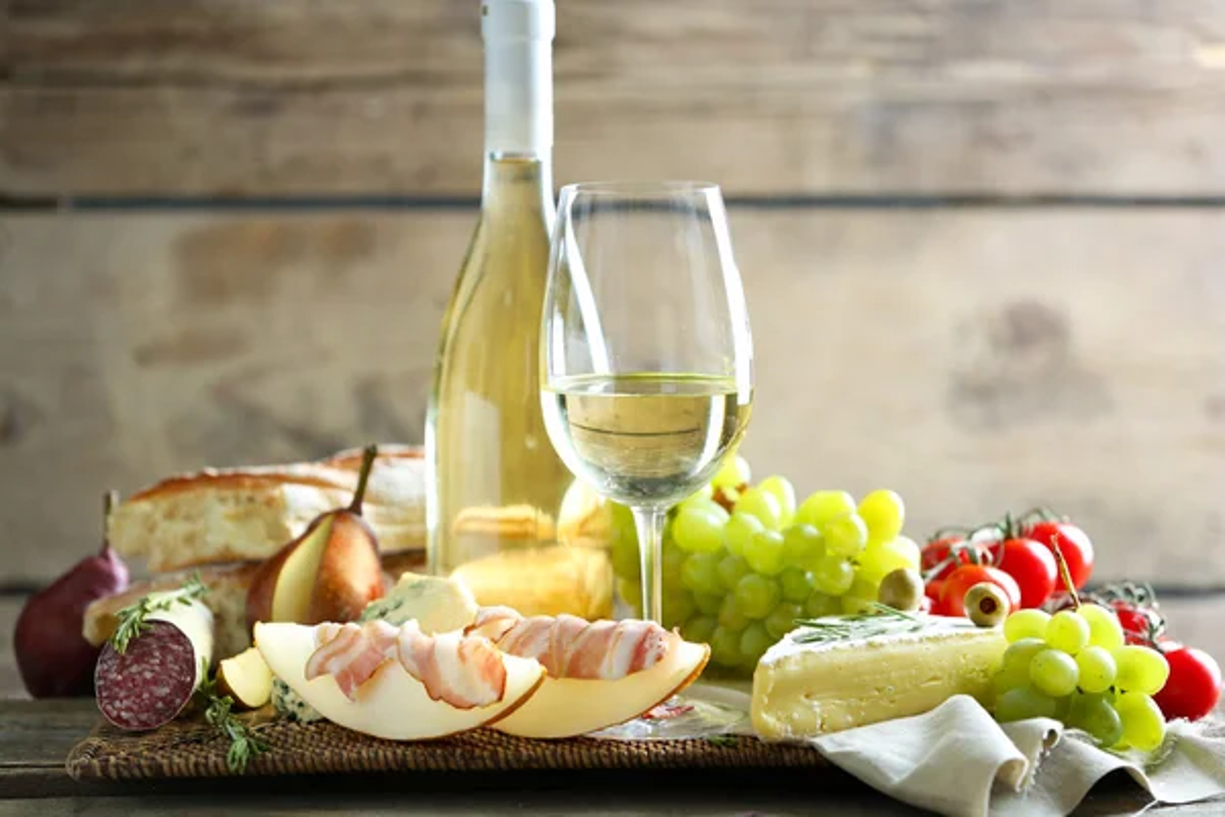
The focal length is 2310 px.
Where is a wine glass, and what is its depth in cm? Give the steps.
Location: (644, 350)
Edge pixels: (640, 186), (652, 619)
Size in the image = sqrt((652 - 640)^2 + (619 - 186)^2) = 433 px
Actual size ≈ 17.6 cm
Distance = focal length * actual size / size in the image = 2310 * 17.6 / 433 = 93.9 cm
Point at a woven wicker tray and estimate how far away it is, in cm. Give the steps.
Location: (397, 758)
Edge pixels: (72, 752), (825, 764)
Size in the image = sqrt((825 - 72)^2 + (764 - 752)^2) = 753 px
Actual size ≈ 28.7 cm
Distance = focal length * actual size / size in the image = 2310 * 28.7 / 753 = 88.0 cm
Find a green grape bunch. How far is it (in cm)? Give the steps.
Location: (764, 562)
Edge pixels: (617, 583), (911, 542)
Size in the image = sqrt((911 - 617)^2 + (583 - 542)^2) = 297 px
Actual size ≈ 13.1 cm
Distance = focal length * actual size / size in the image = 2310 * 13.1 / 297 = 101.9 cm
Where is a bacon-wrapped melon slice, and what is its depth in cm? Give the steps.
Location: (399, 677)
Edge pixels: (264, 658), (531, 693)
Size in the image = sqrt((531 - 264)^2 + (693 - 658)^2) = 269 px
Actual size ≈ 10.2 cm
Distance = focal length * actual size / size in the image = 2310 * 10.2 / 269 = 87.6 cm
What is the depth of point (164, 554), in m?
1.10
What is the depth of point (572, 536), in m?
1.08
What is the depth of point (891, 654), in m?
0.90
